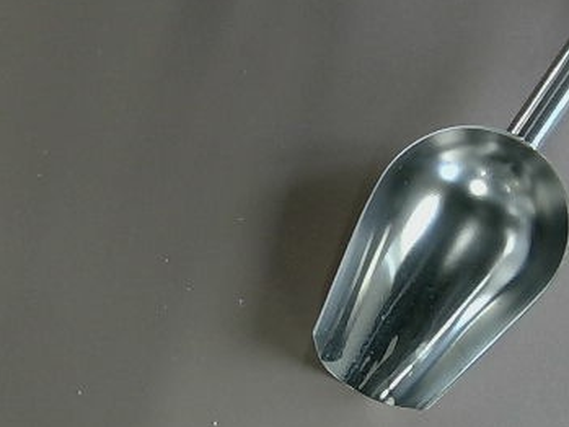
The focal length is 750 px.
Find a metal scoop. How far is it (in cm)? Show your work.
Position in the image: (458, 242)
Endpoints: (415, 142), (566, 218)
Size in the image = √((566 − 415)² + (218 − 142)²) = 169 px
True size ≈ 8.1 cm
Distance from the camera = focal length × true size ÷ size in the image = 750 × 8.1 ÷ 169 = 35.9 cm
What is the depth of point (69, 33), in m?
0.388
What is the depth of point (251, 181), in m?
0.391
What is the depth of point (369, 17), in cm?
40.0
